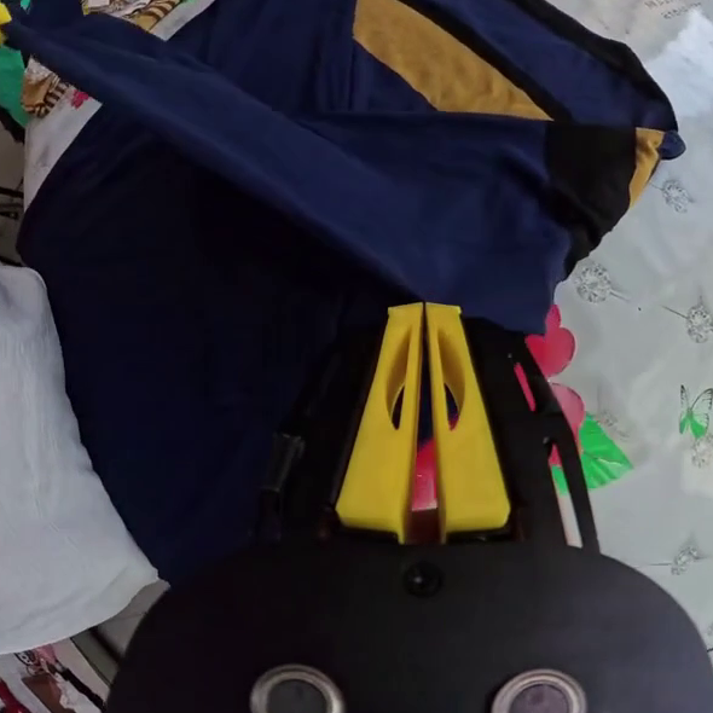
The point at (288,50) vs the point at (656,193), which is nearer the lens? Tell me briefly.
It looks like the point at (656,193) is nearer.
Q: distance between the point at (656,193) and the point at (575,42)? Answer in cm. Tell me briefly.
About 17.4 centimeters apart.
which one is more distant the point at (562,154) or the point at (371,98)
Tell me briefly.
The point at (371,98) sits farther back.
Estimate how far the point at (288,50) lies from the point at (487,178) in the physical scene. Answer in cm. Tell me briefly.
I'd say 22.9 centimeters.
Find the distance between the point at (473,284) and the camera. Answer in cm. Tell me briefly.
I'd say 20.5 centimeters.
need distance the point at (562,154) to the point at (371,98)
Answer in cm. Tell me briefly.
16.0 centimeters or so.
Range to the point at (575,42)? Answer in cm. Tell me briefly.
It's roughly 19.0 centimeters from the lens.
